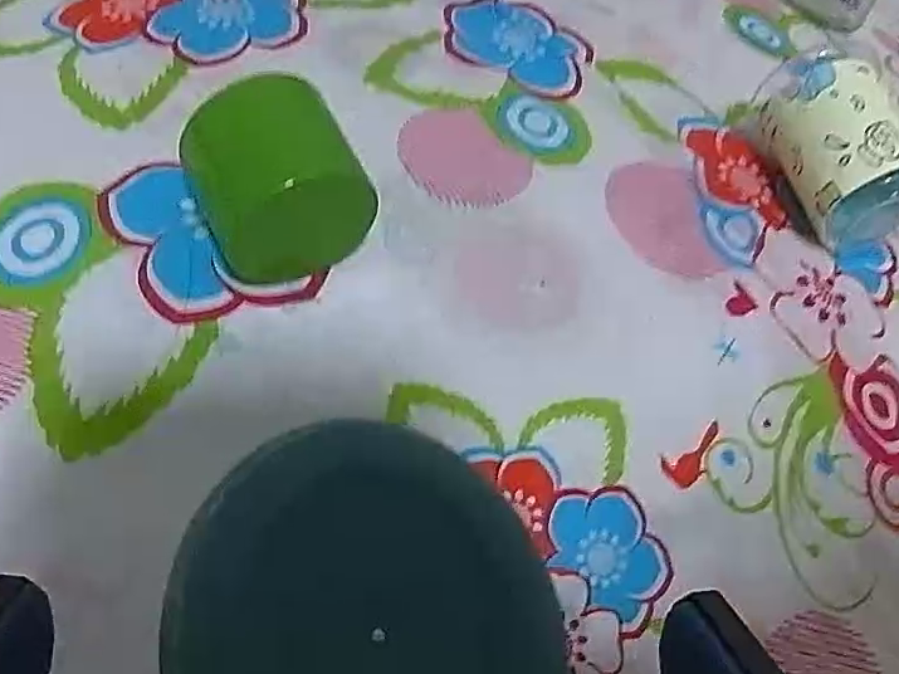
[request] please estimate depth for the flowered tablecloth seen at (142, 499)
I need it in centimeters. Reply in plain English.
[reply] The image puts the flowered tablecloth seen at (142, 499) at a depth of 20.5 centimetres.
